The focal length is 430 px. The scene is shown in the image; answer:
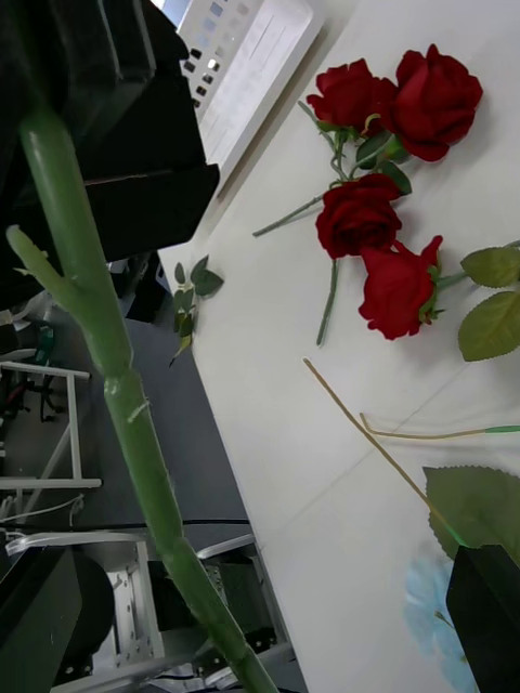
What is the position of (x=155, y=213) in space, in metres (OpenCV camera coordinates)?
(-0.027, -0.037, 0.116)

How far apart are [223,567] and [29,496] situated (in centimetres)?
334.9

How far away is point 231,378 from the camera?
0.63m

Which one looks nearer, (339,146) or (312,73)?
(339,146)

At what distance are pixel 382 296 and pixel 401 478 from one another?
16.7cm

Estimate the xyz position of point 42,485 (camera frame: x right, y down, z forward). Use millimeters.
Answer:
(-1413, 919, 2819)

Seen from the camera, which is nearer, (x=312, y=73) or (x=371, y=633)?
(x=371, y=633)

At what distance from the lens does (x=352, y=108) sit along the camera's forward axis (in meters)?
0.45

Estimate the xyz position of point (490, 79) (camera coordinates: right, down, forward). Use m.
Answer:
(0.216, -0.247, 0.386)

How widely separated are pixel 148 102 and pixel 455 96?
0.36 m

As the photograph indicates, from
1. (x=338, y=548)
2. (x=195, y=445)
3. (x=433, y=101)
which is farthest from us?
(x=195, y=445)

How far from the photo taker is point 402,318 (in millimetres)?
361

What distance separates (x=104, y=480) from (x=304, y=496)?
265.0cm

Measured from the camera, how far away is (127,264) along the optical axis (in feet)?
8.71

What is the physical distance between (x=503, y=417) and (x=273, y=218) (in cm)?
41.1

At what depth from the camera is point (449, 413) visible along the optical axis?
0.36m

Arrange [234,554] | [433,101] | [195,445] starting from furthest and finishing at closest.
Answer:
[195,445] → [234,554] → [433,101]

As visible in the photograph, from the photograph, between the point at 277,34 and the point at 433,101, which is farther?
the point at 277,34

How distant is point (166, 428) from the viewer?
229.2 cm

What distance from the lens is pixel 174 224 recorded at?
0.395 feet

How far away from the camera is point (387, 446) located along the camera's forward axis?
40.5 cm

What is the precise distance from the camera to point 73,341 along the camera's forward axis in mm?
3956

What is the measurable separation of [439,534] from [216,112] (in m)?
0.79
